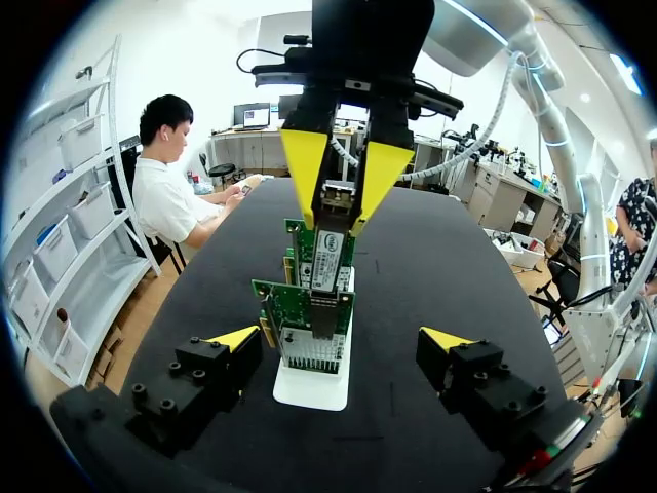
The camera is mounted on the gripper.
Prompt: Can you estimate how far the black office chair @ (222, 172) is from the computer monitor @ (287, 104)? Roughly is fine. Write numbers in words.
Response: One hundred sixteen centimetres.

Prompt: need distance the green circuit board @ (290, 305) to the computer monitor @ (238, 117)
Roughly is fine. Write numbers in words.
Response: Three hundred twenty-seven centimetres.

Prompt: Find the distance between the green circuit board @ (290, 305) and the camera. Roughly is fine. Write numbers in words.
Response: Fourteen centimetres.

